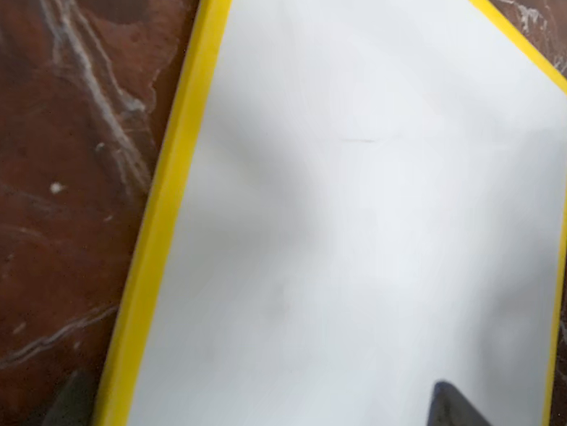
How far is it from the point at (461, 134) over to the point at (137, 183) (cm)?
12.3
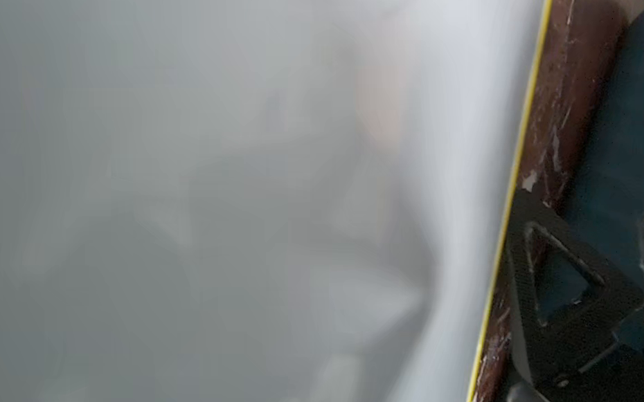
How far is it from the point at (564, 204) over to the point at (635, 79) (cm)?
8.7
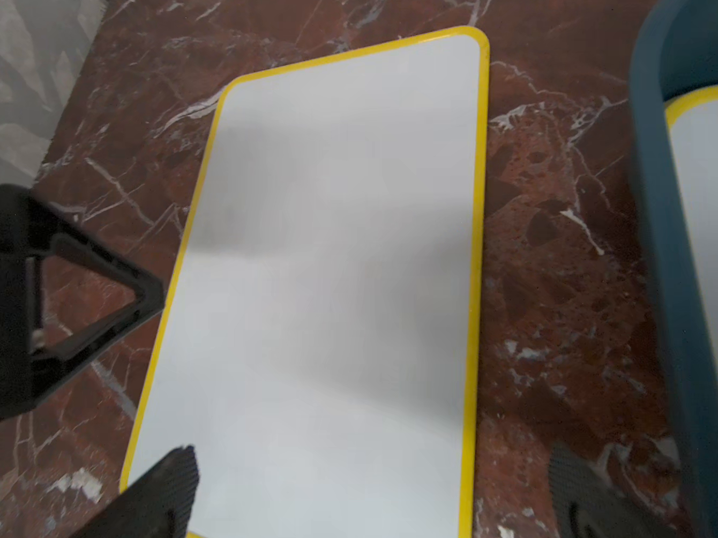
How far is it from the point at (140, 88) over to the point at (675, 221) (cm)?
42.7
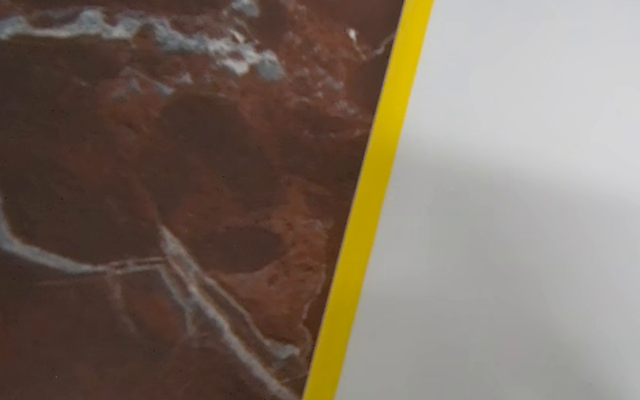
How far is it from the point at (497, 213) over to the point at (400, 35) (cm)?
4.1
